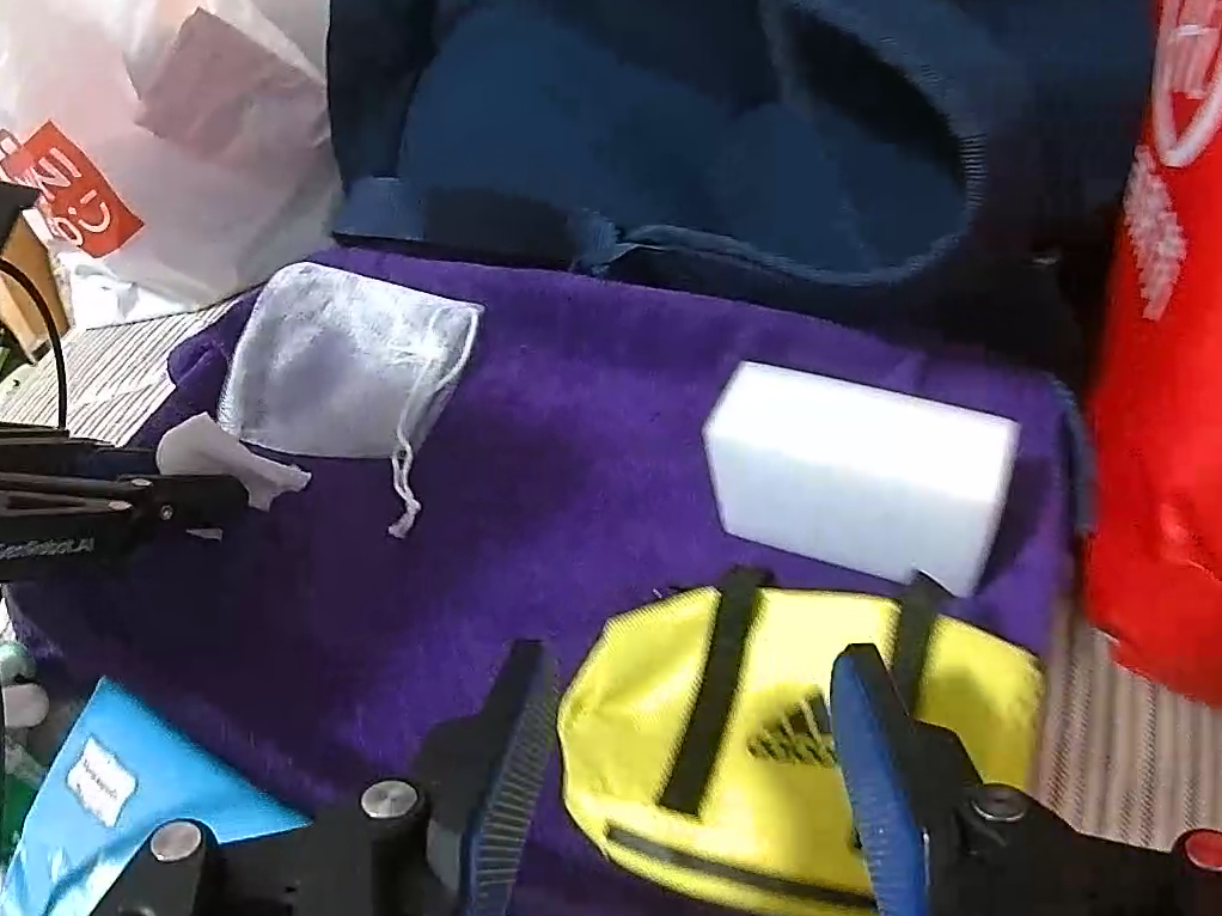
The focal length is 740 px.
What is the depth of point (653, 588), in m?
0.224
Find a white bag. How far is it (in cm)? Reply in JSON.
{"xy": [164, 121], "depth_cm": 26.8}
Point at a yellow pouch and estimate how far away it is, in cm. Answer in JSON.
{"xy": [695, 720], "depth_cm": 17.1}
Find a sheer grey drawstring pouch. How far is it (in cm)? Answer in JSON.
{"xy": [350, 365], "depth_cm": 28.5}
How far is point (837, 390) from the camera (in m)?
0.200
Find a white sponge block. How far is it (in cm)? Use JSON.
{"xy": [835, 472], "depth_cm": 19.1}
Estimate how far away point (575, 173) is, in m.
0.295
